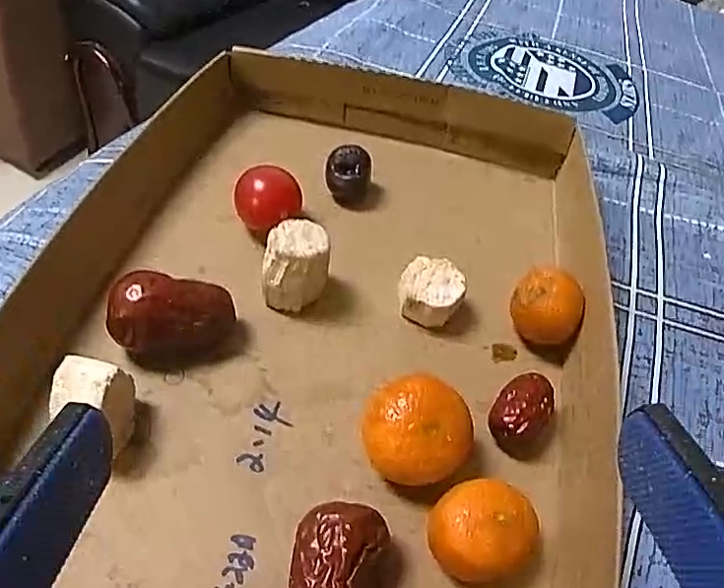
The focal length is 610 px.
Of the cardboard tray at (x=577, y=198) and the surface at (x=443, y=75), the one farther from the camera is the surface at (x=443, y=75).
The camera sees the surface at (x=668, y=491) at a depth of 9.0 cm.
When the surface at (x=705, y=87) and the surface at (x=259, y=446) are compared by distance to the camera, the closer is the surface at (x=259, y=446).
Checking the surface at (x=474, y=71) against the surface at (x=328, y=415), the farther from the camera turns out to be the surface at (x=474, y=71).
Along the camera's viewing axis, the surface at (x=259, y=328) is 23.8 cm out.
